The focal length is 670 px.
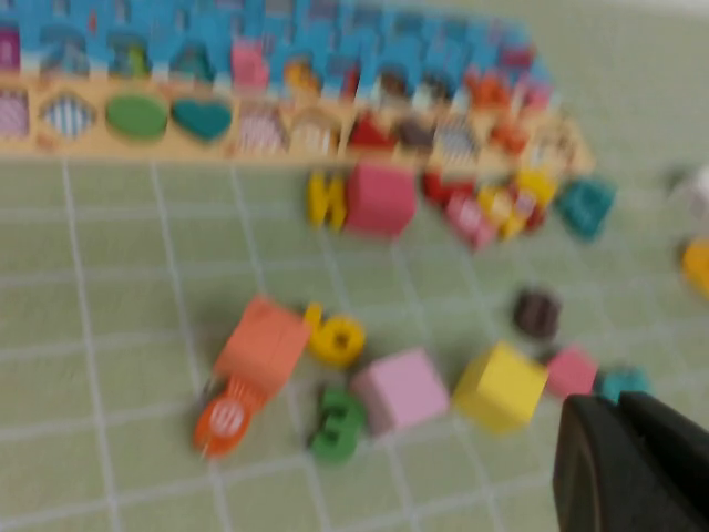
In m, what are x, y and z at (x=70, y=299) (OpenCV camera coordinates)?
(-0.144, 0.014, 0.341)

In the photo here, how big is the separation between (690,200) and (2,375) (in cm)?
53.1

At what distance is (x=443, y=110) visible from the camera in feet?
1.716

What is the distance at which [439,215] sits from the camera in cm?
46.7

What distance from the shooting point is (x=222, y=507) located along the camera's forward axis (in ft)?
1.047

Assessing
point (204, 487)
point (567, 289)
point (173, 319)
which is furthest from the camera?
point (567, 289)

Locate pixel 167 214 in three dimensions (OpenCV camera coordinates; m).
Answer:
(-0.108, -0.034, 0.387)

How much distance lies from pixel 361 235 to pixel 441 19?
257 mm

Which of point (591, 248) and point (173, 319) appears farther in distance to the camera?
point (591, 248)

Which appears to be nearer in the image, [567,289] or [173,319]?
[173,319]

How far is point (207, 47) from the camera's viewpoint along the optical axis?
1.514 ft

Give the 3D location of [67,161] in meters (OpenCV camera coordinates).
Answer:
(-0.162, -0.062, 0.380)

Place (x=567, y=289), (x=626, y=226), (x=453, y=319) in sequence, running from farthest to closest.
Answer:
(x=626, y=226) → (x=567, y=289) → (x=453, y=319)

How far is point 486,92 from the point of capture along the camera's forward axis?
550 mm

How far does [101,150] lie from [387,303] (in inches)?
7.45

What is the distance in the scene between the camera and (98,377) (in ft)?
1.073

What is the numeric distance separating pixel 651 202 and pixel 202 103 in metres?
0.375

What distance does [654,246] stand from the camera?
53.9 cm

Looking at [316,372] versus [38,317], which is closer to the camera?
[38,317]

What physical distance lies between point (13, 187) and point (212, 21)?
19.3 cm

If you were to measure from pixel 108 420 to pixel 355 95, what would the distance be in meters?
0.288

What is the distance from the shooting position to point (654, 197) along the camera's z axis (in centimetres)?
57.2

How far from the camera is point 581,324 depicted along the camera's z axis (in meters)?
0.466
